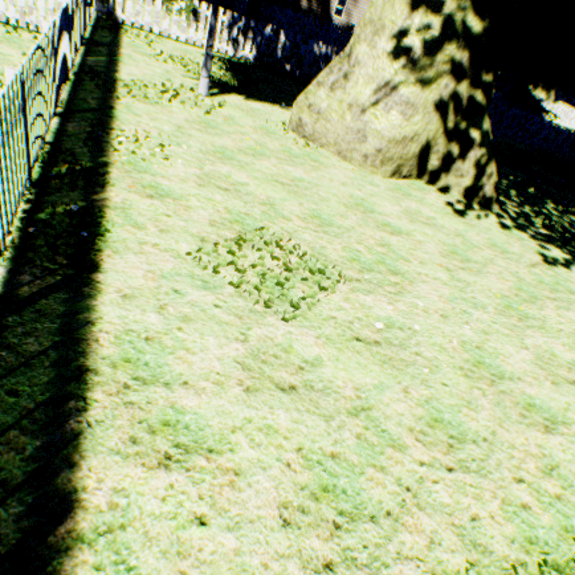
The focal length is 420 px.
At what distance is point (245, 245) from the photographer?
5.68 metres

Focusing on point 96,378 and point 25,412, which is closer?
point 25,412

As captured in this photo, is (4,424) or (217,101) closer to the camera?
(4,424)

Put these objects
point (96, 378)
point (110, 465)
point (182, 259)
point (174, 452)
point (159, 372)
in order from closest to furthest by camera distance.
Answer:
point (110, 465), point (174, 452), point (96, 378), point (159, 372), point (182, 259)

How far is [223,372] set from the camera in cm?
379

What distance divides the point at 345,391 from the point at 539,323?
4.10 meters

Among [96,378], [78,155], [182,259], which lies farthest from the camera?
[78,155]

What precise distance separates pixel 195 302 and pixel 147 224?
153 centimetres

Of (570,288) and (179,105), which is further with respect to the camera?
(179,105)

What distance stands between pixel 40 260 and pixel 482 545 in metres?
4.70

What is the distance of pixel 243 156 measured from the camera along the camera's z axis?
8229mm

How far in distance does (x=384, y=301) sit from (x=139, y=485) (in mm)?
3784

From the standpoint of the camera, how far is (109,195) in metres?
5.67

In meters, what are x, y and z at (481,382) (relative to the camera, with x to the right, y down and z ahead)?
(2.25, 1.11, 4.79)

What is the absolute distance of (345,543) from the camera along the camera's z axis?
9.33 feet

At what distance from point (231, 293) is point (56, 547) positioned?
2.86 meters

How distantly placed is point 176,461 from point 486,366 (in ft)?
12.7

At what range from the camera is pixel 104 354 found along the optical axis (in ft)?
11.8

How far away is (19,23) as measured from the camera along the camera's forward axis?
1064cm

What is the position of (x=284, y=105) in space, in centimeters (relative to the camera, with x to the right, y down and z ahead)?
(-8, -505, 1227)

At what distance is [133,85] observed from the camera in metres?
9.65

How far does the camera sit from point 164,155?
23.6 ft

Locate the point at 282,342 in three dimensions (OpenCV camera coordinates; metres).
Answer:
(-0.05, 0.58, 4.35)
